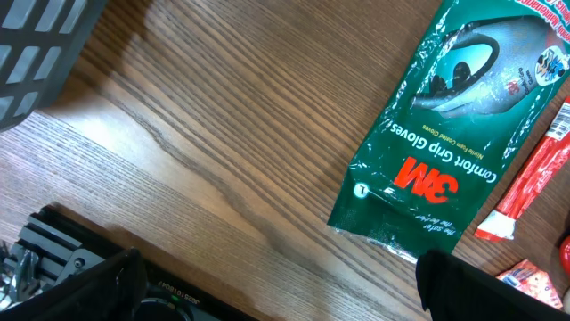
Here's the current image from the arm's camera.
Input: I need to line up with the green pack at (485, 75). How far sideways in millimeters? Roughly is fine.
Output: right 165 millimetres
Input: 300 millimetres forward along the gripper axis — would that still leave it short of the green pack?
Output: no
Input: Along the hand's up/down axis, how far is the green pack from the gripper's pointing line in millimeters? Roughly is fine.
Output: up 32 millimetres
